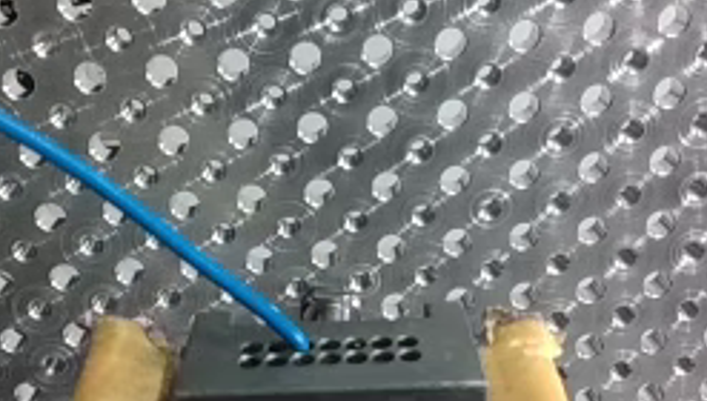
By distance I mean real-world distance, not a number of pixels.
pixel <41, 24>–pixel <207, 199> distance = 6.6cm
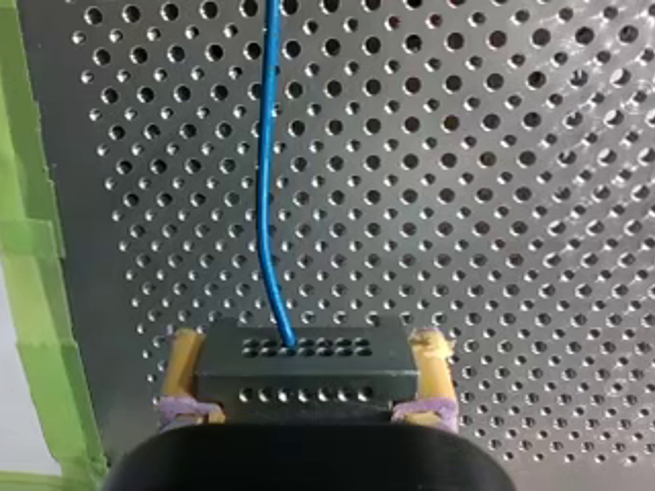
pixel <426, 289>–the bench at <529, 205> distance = 7.3cm
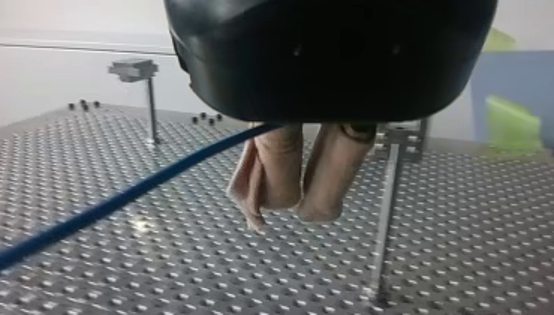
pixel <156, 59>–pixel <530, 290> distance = 110.0cm
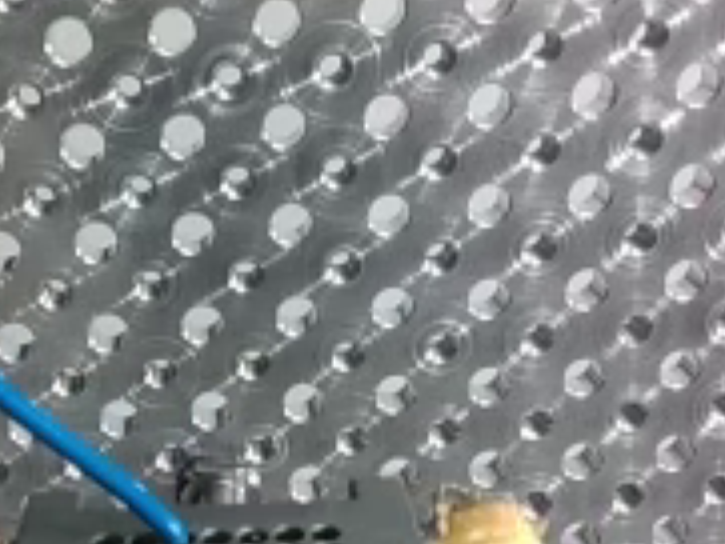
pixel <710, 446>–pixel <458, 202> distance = 8.2cm
